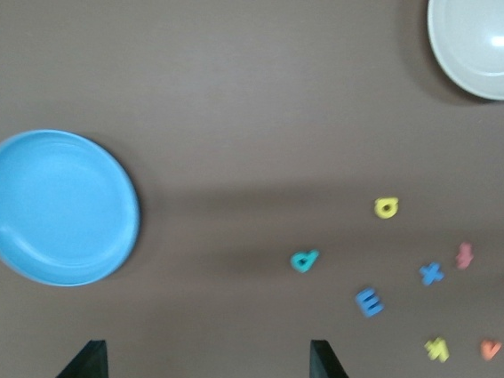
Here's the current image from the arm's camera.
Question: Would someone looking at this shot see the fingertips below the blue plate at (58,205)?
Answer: yes

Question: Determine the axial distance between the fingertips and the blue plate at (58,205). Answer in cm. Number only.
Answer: 27.9

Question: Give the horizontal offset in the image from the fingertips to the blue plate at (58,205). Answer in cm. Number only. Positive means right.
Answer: -21.1

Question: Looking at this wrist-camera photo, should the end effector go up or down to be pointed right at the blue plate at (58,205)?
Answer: up

